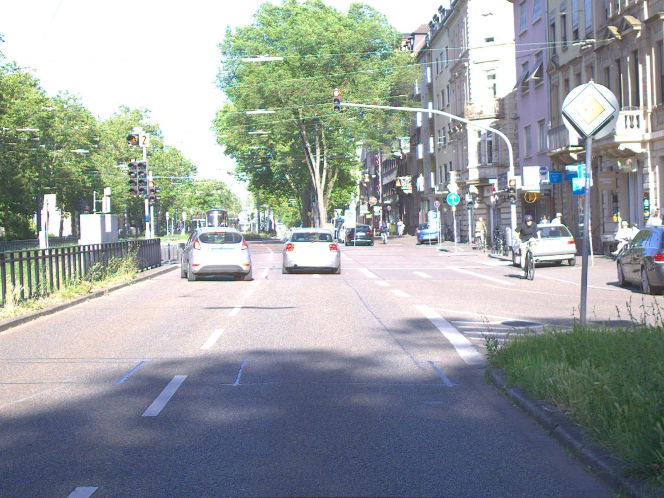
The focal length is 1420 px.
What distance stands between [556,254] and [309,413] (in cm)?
3522

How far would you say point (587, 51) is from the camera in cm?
5795

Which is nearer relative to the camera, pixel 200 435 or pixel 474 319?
pixel 200 435

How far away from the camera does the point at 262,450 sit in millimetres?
9439

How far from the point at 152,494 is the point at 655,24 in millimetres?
41054

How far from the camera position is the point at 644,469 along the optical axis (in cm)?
774

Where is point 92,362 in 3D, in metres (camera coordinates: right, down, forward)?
(-2.57, 1.21, 15.32)

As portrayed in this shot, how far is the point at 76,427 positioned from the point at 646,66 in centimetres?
4029

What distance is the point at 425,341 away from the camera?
18099mm

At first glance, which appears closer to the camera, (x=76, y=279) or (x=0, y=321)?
(x=0, y=321)

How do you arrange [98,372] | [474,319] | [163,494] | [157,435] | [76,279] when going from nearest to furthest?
1. [163,494]
2. [157,435]
3. [98,372]
4. [474,319]
5. [76,279]

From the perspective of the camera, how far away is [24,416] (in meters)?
11.1

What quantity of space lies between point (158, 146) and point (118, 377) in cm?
3262

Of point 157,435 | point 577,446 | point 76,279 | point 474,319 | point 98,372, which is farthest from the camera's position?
point 76,279

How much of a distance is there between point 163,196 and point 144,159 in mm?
6598

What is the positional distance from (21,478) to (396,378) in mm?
6111

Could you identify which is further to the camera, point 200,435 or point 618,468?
point 200,435

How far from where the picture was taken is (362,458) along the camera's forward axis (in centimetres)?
907

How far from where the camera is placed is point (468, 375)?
46.4ft

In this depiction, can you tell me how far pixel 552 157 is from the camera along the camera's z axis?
66907mm

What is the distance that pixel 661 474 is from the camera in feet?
25.0

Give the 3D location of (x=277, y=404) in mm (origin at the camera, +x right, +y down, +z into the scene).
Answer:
(-453, 1277, 11772)

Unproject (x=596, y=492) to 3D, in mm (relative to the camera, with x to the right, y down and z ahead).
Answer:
(1488, 1360, 7985)
